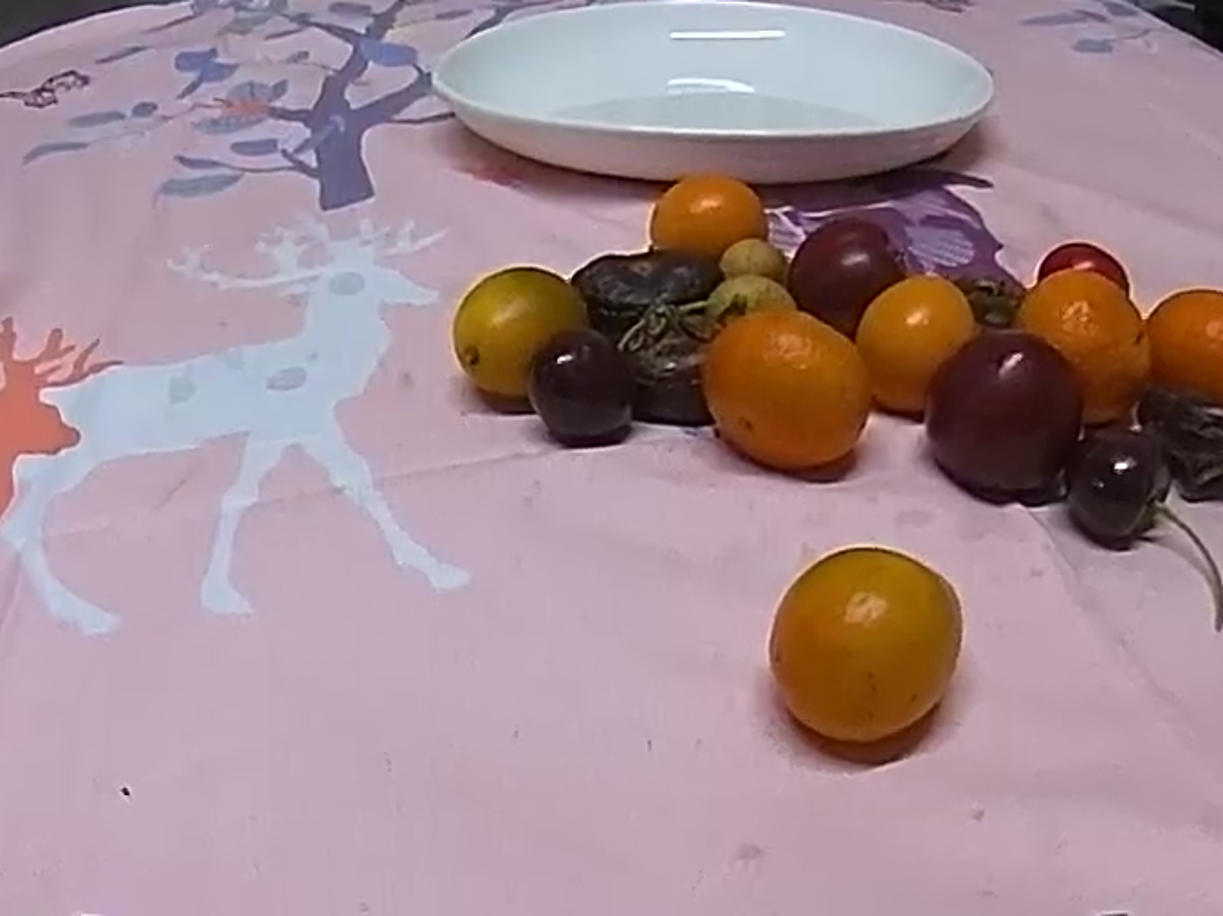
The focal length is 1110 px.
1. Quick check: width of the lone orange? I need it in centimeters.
3.6 cm
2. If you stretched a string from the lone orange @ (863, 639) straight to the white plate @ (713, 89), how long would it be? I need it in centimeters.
41.2 cm
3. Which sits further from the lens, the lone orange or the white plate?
the white plate
